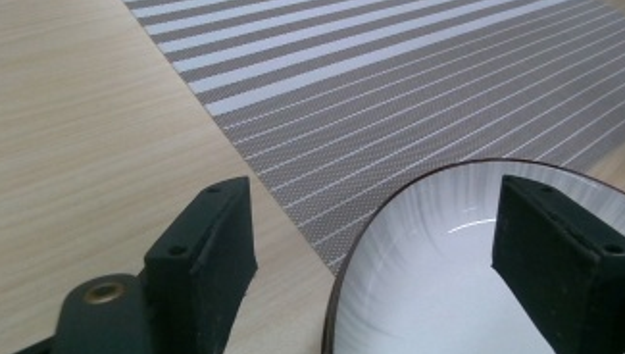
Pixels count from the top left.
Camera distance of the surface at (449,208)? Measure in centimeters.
19.0
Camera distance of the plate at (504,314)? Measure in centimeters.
18.4
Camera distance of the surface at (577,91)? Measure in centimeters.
32.5
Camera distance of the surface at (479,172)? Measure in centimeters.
18.9
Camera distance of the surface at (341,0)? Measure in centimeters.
35.9
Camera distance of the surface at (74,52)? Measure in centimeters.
27.0
